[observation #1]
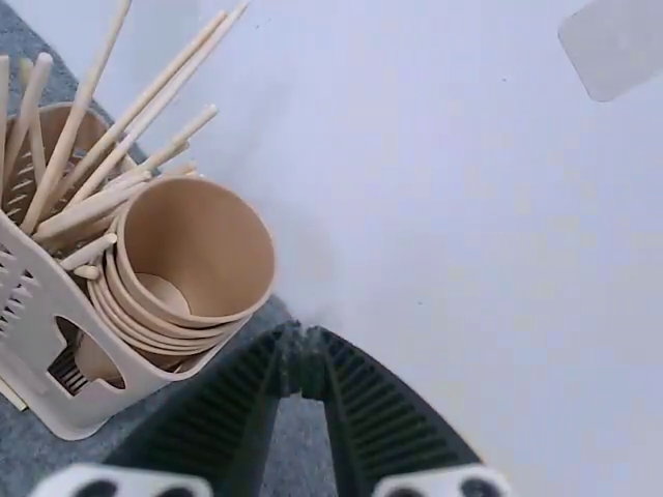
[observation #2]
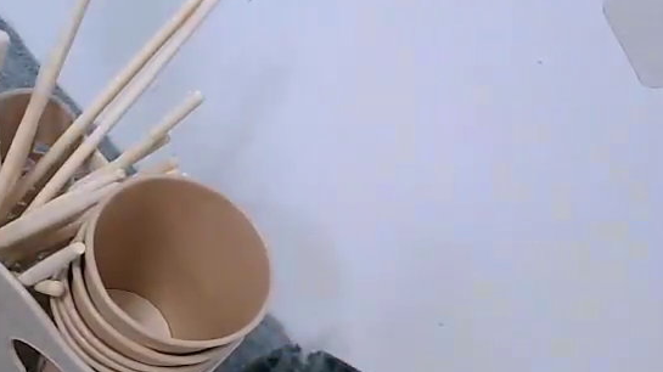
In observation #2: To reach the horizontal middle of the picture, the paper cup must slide right.
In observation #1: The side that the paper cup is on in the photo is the left.
